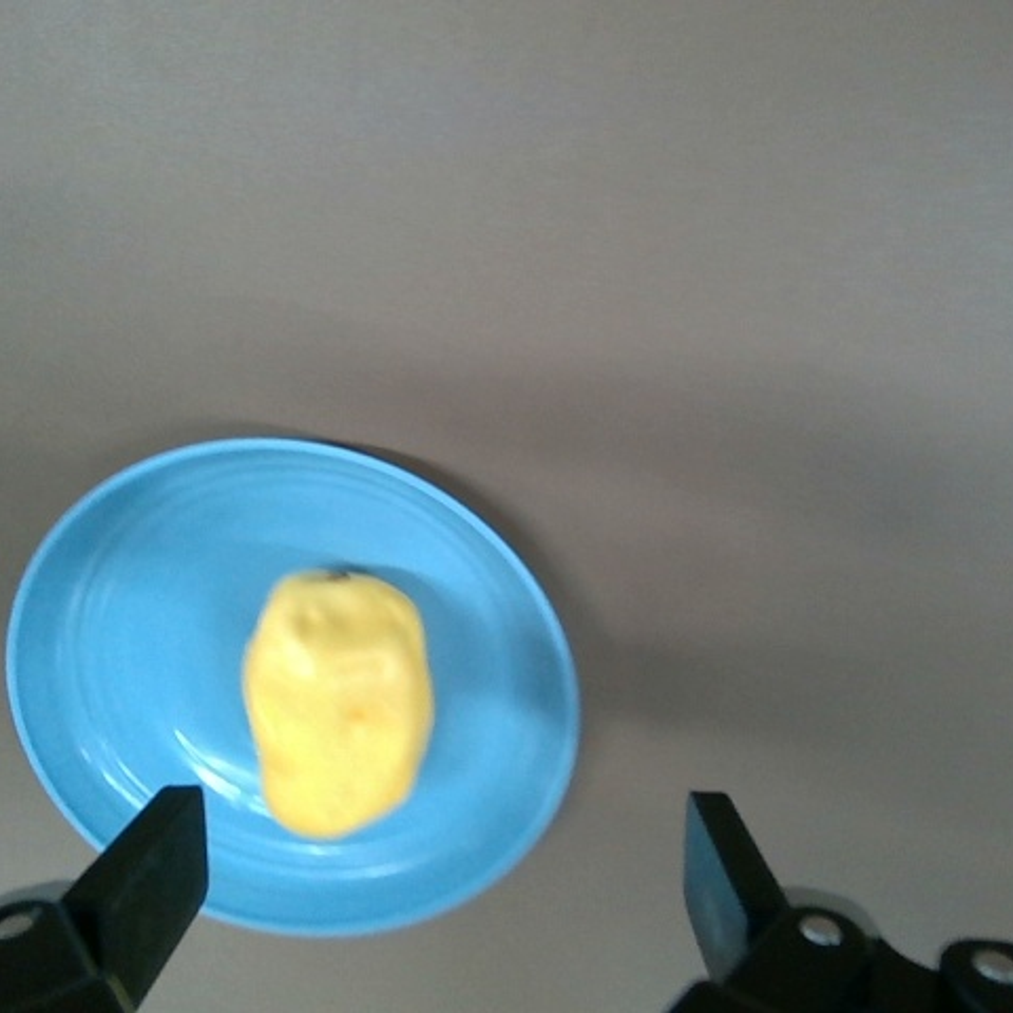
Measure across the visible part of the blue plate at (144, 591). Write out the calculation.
Actual span: about 19.6 cm
Edges: (49, 535), (540, 832)
Apparent span = sqrt((540 - 49)^2 + (832 - 535)^2) = 574 px
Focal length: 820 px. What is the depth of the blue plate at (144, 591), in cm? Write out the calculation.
Depth = focal length * actual span / apparent span = 820 * 19.6 / 574 = 28.0 cm
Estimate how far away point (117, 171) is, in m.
0.25
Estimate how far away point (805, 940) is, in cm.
10.2
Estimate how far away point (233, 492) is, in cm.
27.2
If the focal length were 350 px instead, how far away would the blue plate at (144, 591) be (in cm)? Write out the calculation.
Depth = focal length * actual span / apparent span = 350 * 19.6 / 574 = 12.0 cm
